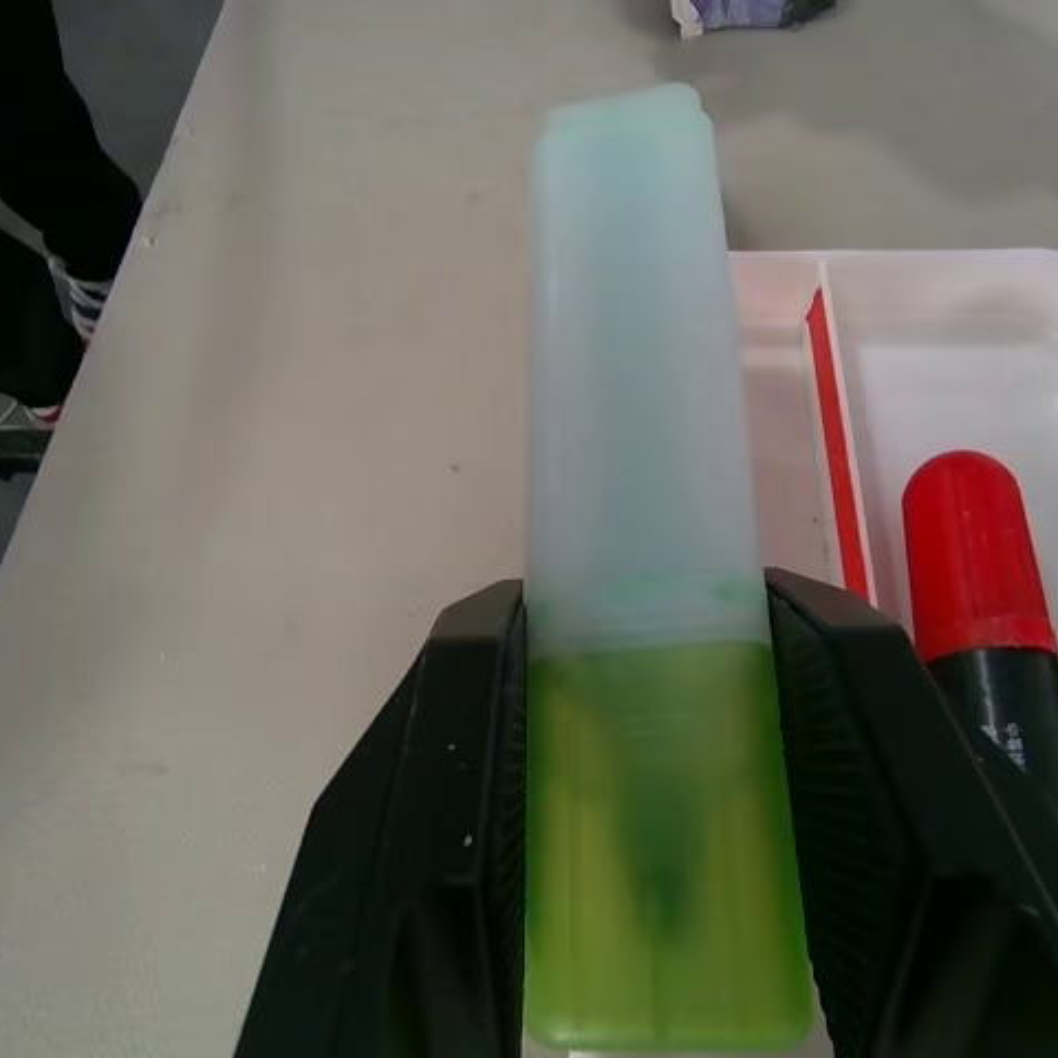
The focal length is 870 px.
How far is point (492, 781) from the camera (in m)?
0.063
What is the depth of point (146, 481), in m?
0.147
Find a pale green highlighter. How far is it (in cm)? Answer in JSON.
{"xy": [664, 924], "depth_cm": 7.8}
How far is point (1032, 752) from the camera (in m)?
0.095
